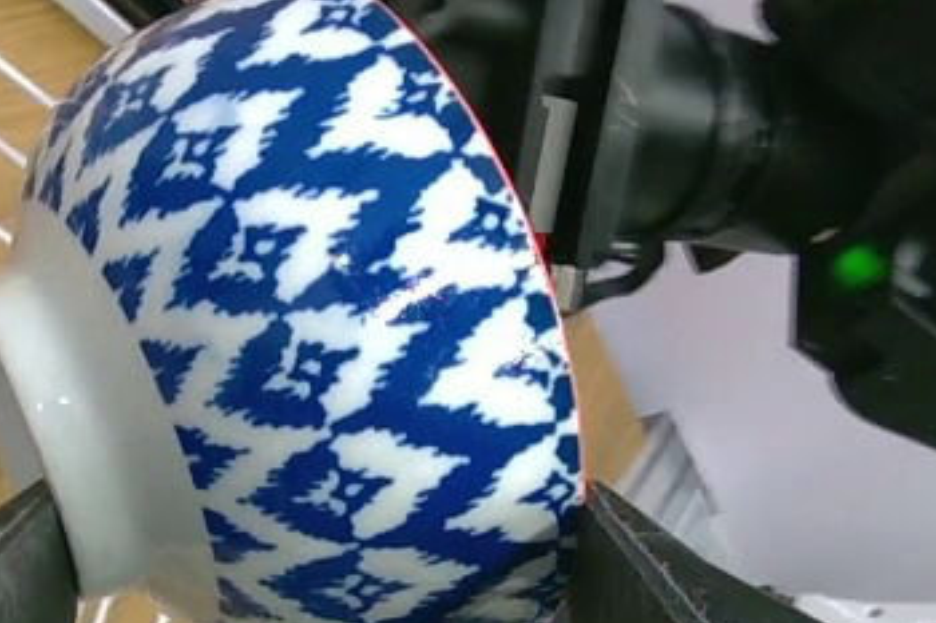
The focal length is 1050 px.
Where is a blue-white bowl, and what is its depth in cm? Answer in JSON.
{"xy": [266, 340], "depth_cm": 11.9}
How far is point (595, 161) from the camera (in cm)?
21.9
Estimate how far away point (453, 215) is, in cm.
12.0
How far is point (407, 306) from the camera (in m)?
0.119
